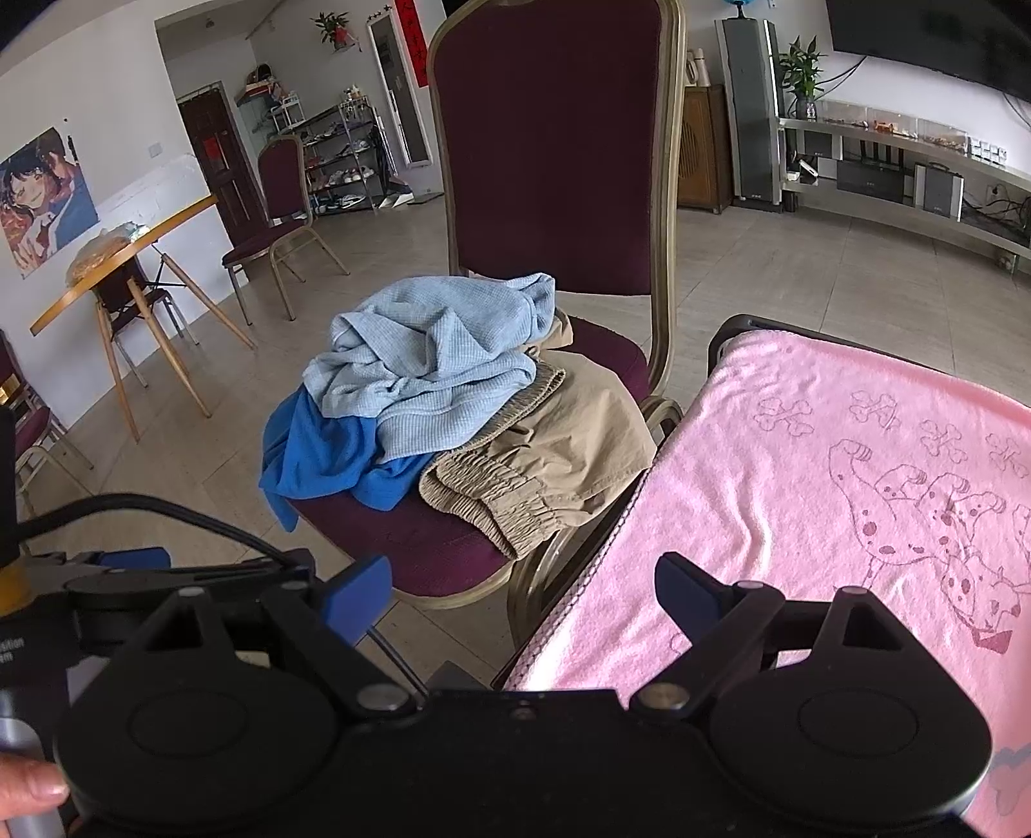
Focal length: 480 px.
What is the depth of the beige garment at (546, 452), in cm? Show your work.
Actual size ≈ 12.3 cm
Edges: (498, 411), (608, 504)
Apparent size = √((608 − 498)² + (504 − 411)²) = 144 px
Depth = focal length × actual size ÷ apparent size = 480 × 12.3 ÷ 144 = 41.0 cm
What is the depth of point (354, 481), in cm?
38.9
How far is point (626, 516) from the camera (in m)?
0.407
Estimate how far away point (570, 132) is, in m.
0.469
